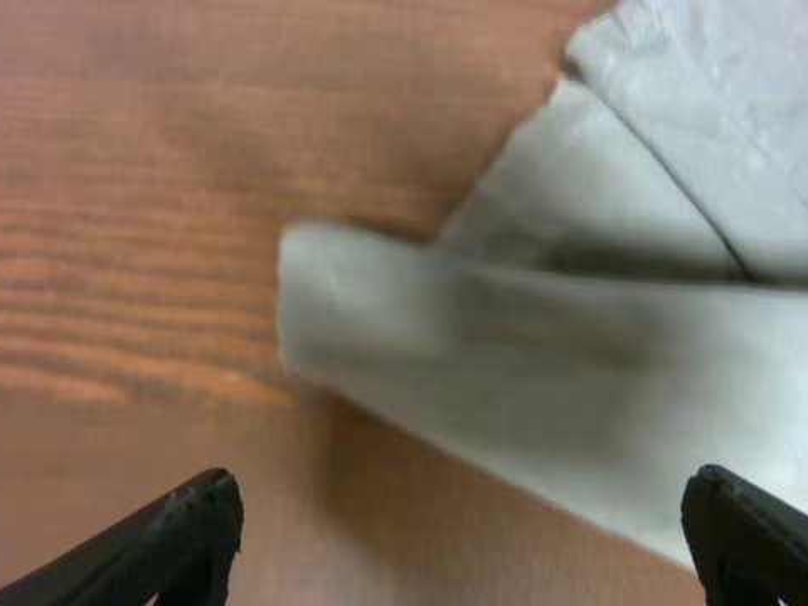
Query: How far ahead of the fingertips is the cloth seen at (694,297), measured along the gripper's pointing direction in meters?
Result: Still 0.126 m.
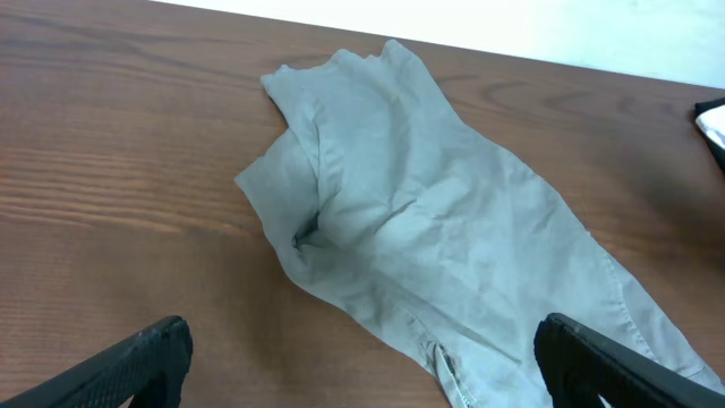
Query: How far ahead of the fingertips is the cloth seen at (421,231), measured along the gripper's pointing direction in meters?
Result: Still 0.252 m.
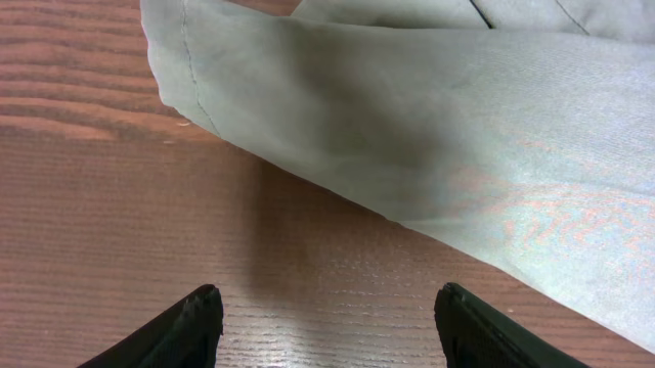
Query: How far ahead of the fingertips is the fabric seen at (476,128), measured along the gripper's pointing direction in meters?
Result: Still 0.100 m.
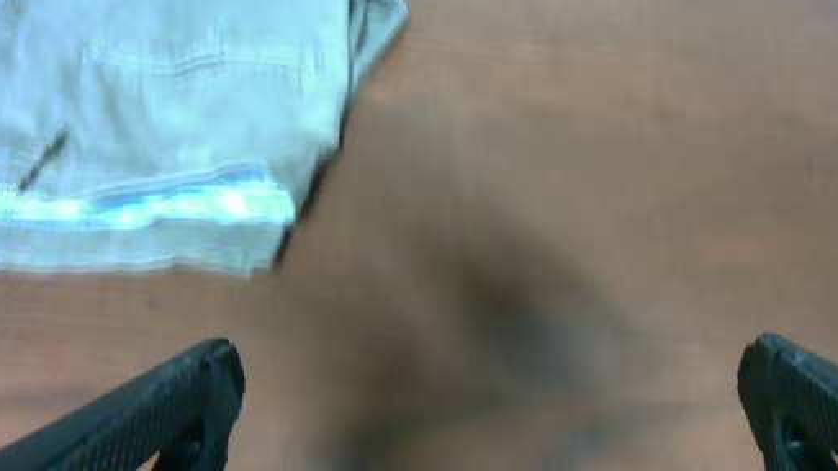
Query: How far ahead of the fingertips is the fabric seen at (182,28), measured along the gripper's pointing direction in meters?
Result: Still 0.265 m.
